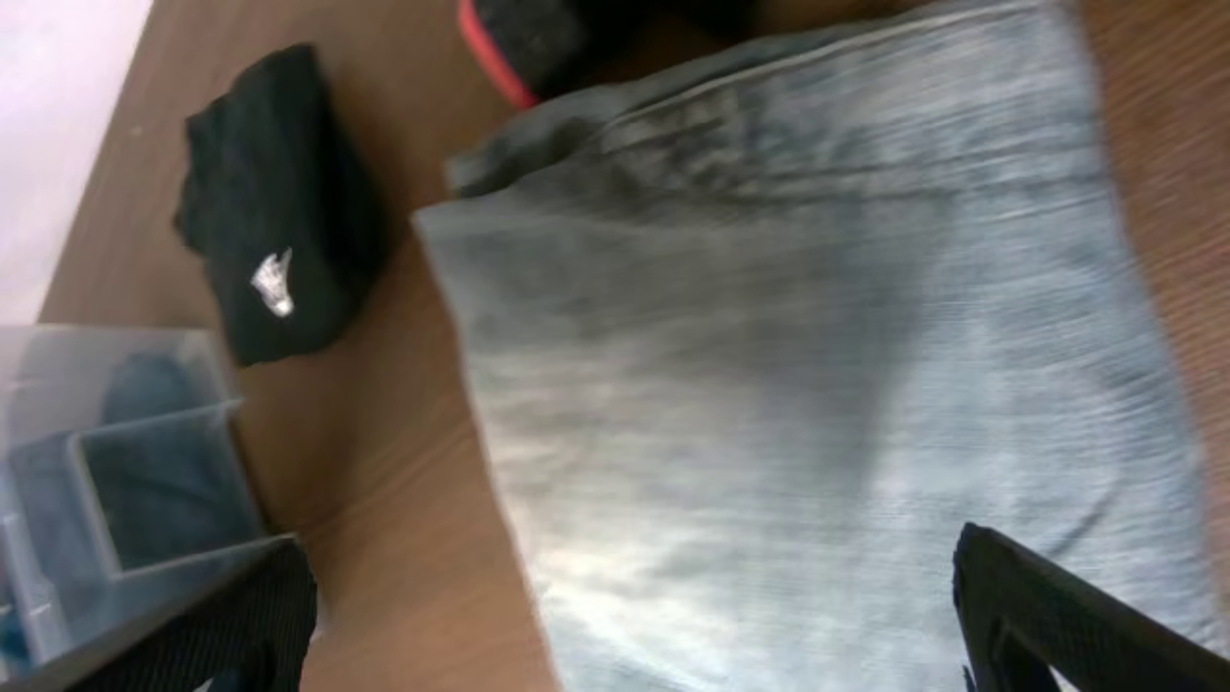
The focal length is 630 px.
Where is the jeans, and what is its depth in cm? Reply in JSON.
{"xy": [813, 345], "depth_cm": 16.7}
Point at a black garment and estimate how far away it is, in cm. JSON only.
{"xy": [279, 204], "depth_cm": 32.6}
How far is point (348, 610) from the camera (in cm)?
38.8
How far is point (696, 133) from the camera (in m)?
0.16
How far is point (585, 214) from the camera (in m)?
0.19
